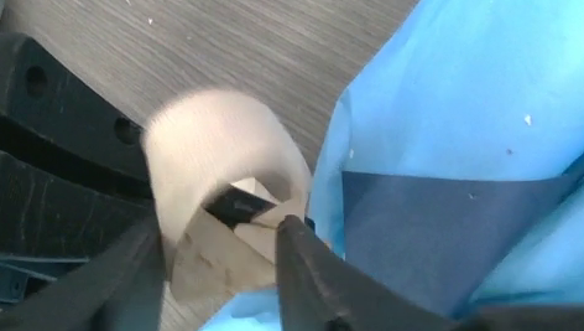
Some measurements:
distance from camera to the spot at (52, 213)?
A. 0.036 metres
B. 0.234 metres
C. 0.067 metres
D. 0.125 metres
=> D
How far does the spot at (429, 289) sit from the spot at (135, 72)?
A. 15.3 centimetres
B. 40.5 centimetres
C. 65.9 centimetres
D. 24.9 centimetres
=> D
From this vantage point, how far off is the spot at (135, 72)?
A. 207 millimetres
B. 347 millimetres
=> B
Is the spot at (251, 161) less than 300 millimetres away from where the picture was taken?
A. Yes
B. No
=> A
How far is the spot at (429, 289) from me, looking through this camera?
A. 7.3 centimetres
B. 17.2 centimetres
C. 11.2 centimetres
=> B
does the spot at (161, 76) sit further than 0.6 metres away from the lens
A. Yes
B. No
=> B
